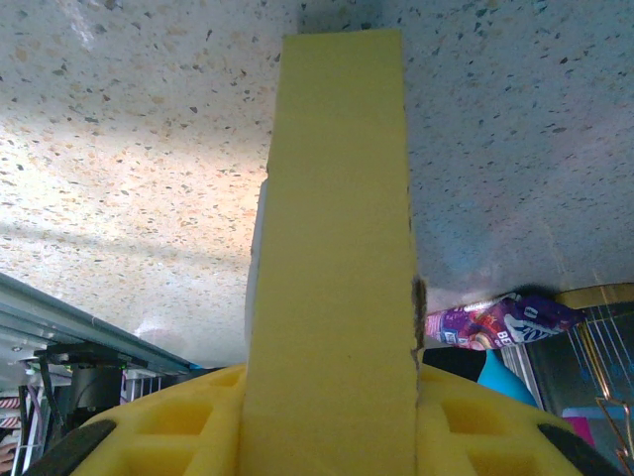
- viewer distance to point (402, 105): 8 cm
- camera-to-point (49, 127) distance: 13 cm
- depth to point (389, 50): 9 cm
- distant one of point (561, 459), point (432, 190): Point (432, 190)
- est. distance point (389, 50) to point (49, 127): 12 cm
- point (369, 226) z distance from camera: 7 cm
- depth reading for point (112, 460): 5 cm
